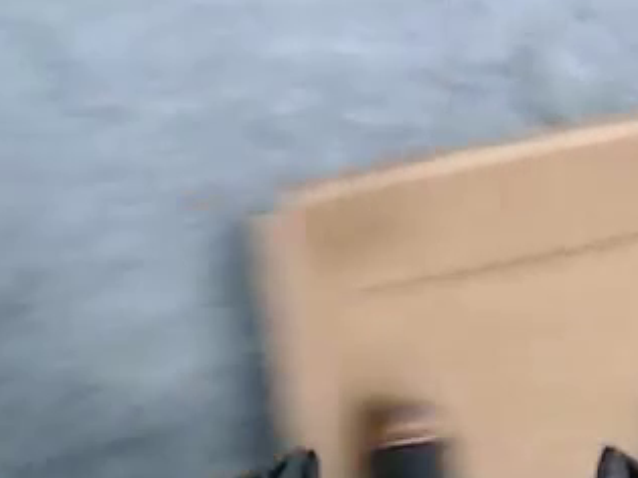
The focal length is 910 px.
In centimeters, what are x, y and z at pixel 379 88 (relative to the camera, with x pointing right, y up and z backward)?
(1.6, 3.9, -24.1)

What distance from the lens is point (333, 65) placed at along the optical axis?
0.247 metres

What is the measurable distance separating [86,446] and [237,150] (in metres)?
0.082

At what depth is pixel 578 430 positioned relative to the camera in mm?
188

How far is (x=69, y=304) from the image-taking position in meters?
0.226

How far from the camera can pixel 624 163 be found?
0.183 metres

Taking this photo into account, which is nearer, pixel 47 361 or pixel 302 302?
pixel 302 302

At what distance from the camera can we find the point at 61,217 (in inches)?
9.40

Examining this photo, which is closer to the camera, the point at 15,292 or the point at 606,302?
the point at 606,302

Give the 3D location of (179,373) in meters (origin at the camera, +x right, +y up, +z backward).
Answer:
(-0.032, -0.031, -0.212)

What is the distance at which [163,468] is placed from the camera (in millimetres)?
202

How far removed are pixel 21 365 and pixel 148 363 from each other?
31 millimetres

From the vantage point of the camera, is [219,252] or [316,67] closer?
[219,252]

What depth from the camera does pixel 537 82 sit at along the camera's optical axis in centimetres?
23.3

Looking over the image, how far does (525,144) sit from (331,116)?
0.236ft

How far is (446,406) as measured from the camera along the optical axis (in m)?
0.196

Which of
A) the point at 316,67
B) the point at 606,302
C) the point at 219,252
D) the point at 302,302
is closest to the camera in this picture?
the point at 302,302

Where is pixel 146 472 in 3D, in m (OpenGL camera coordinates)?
(-0.038, -0.052, -0.202)

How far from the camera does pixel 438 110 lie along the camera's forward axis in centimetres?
23.4

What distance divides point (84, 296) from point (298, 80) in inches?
3.10

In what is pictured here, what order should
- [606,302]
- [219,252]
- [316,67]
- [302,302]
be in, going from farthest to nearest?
[316,67], [219,252], [606,302], [302,302]

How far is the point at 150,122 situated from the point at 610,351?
132 mm

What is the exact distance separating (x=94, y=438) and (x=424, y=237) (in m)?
0.087
